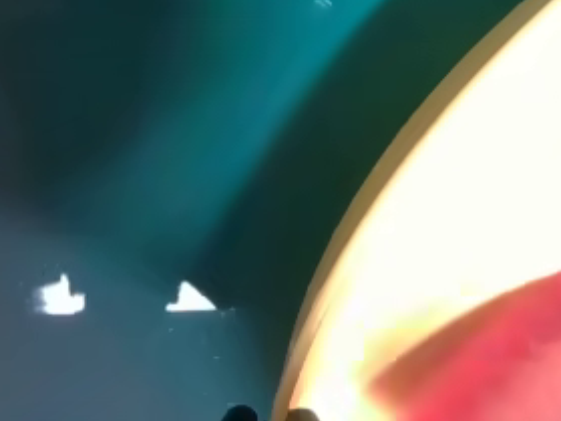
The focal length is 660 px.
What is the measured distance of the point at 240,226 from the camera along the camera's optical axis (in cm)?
10.4

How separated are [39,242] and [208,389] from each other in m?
0.041

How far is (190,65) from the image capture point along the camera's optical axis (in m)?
0.092

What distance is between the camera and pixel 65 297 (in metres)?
0.106

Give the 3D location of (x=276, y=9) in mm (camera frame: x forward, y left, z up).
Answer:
(90, 1, 28)

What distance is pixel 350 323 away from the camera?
0.352 feet

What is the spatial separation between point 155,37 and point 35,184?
29 millimetres

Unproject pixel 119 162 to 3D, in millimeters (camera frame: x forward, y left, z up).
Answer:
(97, 24, 7)

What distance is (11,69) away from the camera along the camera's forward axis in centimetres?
8.9

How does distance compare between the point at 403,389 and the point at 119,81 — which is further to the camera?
the point at 403,389

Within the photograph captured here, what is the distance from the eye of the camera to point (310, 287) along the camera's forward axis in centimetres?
11.0

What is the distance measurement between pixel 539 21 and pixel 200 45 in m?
0.048

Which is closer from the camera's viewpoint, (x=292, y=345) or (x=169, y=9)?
(x=169, y=9)

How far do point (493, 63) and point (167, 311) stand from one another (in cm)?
6.4

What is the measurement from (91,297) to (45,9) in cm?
4.6

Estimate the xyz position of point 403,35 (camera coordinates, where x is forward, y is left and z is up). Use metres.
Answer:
(0.094, -0.017, 0.025)

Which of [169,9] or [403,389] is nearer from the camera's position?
[169,9]

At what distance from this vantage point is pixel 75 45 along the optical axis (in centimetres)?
8.8

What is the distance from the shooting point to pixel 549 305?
0.365 feet

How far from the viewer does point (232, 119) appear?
9.6cm
